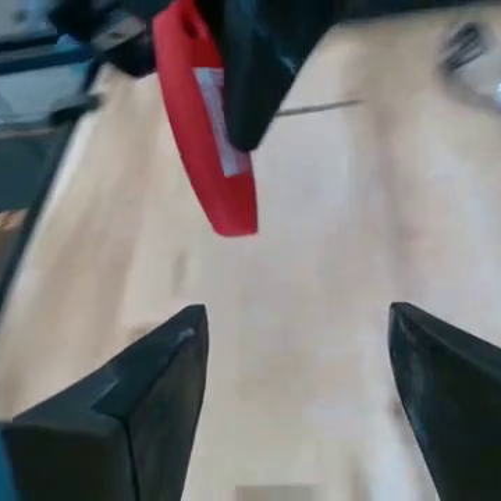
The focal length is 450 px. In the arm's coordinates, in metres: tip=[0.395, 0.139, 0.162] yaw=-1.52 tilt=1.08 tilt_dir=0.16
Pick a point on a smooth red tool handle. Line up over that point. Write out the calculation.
Smooth red tool handle: at (188, 56)
Going straight down, the gripper lands at: (337, 491)
Gap right in the picture ≈ -0.025 m
Gap up in the picture ≈ 0.078 m
Picture right, in the arm's axes = (cos(yaw), sin(yaw)) = (cos(-1.52), sin(-1.52)) = (0.051, -0.999)
Picture up, in the arm's axes = (-sin(yaw), cos(yaw)) = (0.999, 0.051)
Move = gap right × picture right + gap up × picture up = -0.025 × (0.051, -0.999) + 0.078 × (0.999, 0.051) = (0.077, 0.029) m
New position = tip + move = (0.395, 0.139) + (0.077, 0.029) = (0.472, 0.168) m
Distance to move = √(0.077² + 0.029²) = 0.082 m
Already lined up (within 0.02 m)? 0.082 ≥ 0.02, so no
